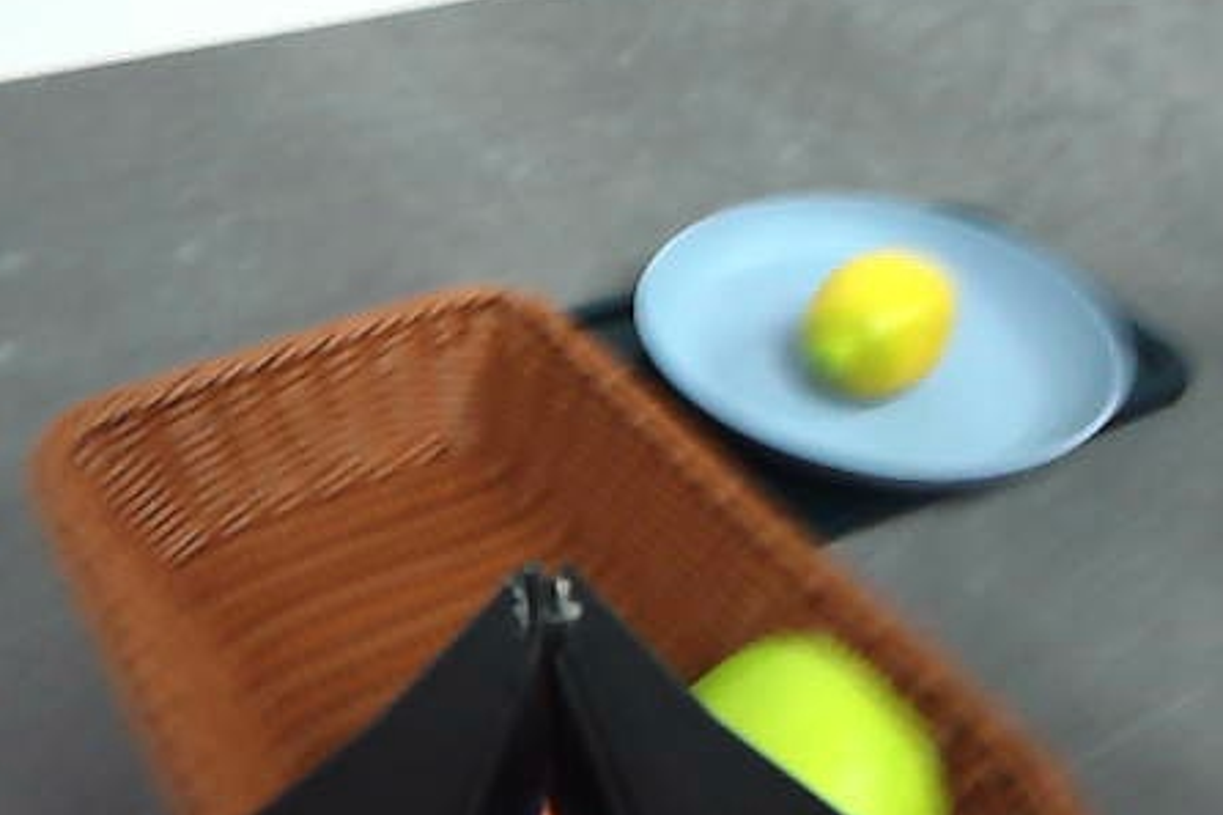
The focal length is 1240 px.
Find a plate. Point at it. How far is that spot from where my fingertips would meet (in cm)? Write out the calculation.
Where the fingertips would meet: at (543, 610), depth ≈ 13.3 cm
Plate: at (1018, 388), depth ≈ 53.3 cm
Forward = object depth - fingertip depth = 53.3 - 13.3 = 40.0 cm
Right of the fingertips ≈ 20.2 cm
Down from the fingertips ≈ -1.4 cm
Total distance = √(forward² + right² + down²) = √(40.0² + 20.2² + (-1.4)²) = 44.8 cm
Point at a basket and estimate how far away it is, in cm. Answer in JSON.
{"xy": [281, 495], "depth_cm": 45.7}
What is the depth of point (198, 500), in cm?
44.1
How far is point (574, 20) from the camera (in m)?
0.847
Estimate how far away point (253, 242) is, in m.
0.619
